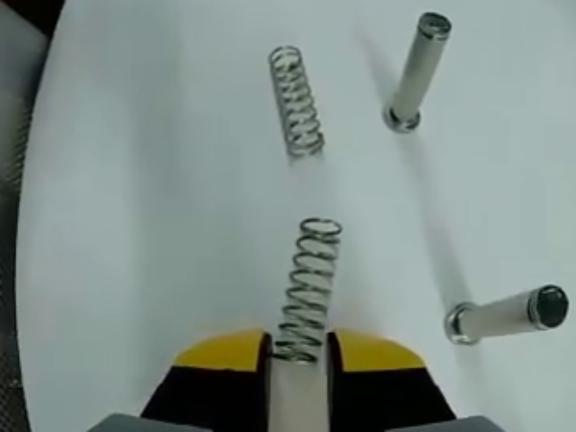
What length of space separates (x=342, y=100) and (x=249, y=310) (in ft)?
0.328

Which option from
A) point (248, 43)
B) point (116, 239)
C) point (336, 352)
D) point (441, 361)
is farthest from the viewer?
point (248, 43)

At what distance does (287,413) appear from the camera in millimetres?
121

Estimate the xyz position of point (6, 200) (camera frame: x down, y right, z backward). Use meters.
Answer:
(-0.004, -0.153, -0.163)

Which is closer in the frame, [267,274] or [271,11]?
[267,274]

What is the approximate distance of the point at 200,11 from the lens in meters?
0.192

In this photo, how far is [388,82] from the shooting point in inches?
6.61

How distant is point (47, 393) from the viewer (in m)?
0.122

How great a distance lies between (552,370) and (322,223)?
117mm

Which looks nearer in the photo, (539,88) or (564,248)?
(564,248)

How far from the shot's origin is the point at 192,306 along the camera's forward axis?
13.6cm

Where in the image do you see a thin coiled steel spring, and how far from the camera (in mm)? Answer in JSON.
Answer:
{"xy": [312, 281], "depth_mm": 137}

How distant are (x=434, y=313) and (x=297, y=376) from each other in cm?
5.5

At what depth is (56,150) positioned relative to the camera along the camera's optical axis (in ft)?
0.535

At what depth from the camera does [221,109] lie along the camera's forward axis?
0.545ft

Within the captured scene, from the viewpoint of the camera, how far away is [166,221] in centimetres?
14.8

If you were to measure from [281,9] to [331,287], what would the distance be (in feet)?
0.500

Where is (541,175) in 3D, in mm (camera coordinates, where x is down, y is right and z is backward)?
(-16, 119, -148)
